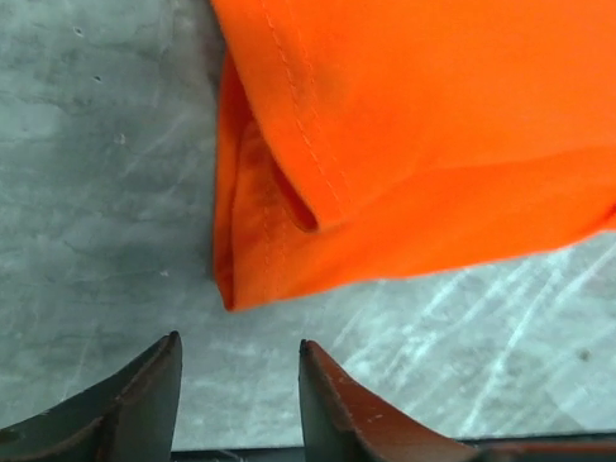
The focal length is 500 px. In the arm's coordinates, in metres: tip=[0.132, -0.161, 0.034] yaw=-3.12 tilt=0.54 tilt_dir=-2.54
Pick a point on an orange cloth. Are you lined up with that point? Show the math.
Orange cloth: pixel (416, 128)
Spot straight below the gripper: (206, 301)
Offset right in the image ≈ 0.065 m
Offset up in the image ≈ 0.055 m
Image right, in the arm's axes = (cos(yaw), sin(yaw)) = (cos(-3.12), sin(-3.12)) = (-1.000, -0.022)
Image up, in the arm's axes = (-sin(yaw), cos(yaw)) = (0.022, -1.000)
Move = offset right × image right + offset up × image up = 0.065 × (-1.000, -0.022) + 0.055 × (0.022, -1.000) = (-0.064, -0.056) m
New position = tip + move = (0.132, -0.161) + (-0.064, -0.056) = (0.068, -0.217) m
Length of the move = √((-0.064)² + (-0.056)²) = 0.085 m
Lined up (within 0.02 m)? 0.085 ≥ 0.02, so no
